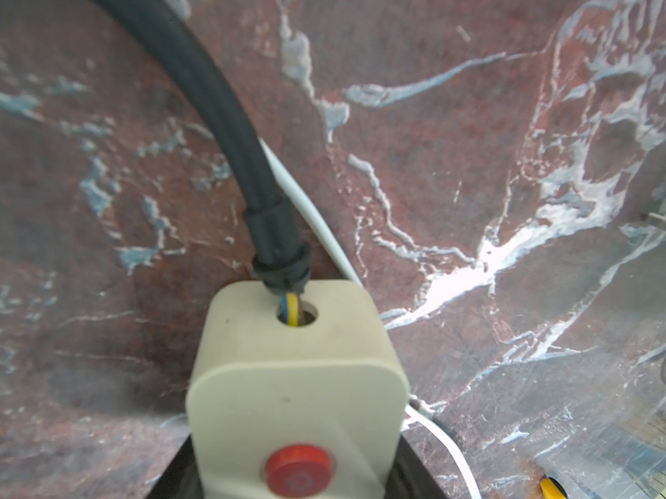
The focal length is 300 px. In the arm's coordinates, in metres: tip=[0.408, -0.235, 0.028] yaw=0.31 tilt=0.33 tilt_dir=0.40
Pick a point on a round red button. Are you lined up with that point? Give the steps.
Round red button: at (298, 470)
Where the gripper would land: (292, 424)
Error right in the image ≈ -0.007 m, after correcting for the viewing angle (in raw pixels, the point is right of the landing spot)
Error up in the image ≈ 0.019 m, after correcting for the viewing angle (in raw pixels, the point is below the landing spot)
Image right, in the arm's axes = (cos(yaw), sin(yaw)) = (cos(0.31), sin(0.31)) = (0.952, 0.305)
Image up, in the arm's axes = (-sin(yaw), cos(yaw)) = (-0.305, 0.952)
Move = error right · image right + error up · image up = -0.007 · (0.952, 0.305) + 0.019 · (-0.305, 0.952) = (-0.012, 0.016) m
New position = tip + move = (0.408, -0.235) + (-0.012, 0.016) = (0.396, -0.219) m
Length of the move = √((-0.012)² + 0.016²) = 0.02000 m
Lined up (within 0.02 m)? 0.02000 ≥ 0.02, so no
